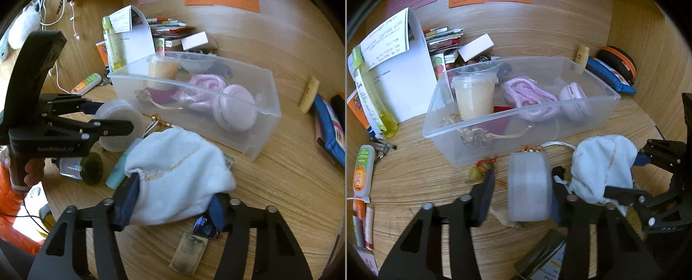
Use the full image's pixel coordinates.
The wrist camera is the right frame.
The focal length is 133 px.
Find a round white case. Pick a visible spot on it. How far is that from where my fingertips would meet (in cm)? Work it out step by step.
Where the fingertips would meet: pixel (519, 173), depth ≈ 13.1 cm
Round white case: pixel (530, 187), depth ≈ 8.6 cm
Forward = object depth - fingertip depth = 8.6 - 13.1 = -4.5 cm
Right of the fingertips ≈ 0.8 cm
Down from the fingertips ≈ -0.2 cm
Total distance = √(forward² + right² + down²) = √((-4.5)² + 0.8² + (-0.2)²) = 4.6 cm
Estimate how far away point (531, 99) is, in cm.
21.0
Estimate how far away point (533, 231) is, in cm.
11.5
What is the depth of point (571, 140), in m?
0.194
